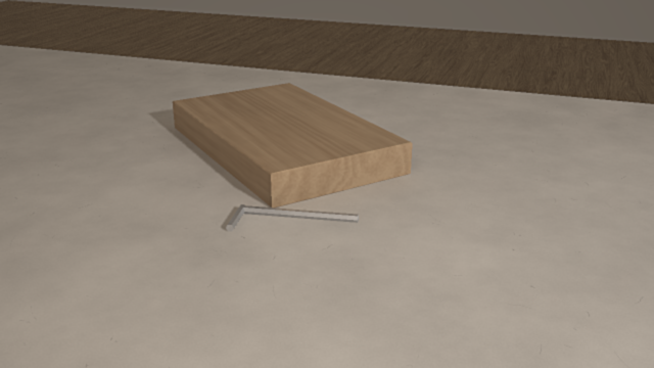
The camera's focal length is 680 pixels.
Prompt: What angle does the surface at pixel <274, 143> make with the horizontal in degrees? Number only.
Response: 0

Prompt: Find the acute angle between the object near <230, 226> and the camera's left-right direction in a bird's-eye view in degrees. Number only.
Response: 10

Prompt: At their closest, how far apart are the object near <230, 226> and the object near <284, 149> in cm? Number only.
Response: 0.6

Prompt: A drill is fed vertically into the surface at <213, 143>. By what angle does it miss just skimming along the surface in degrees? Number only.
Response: 0

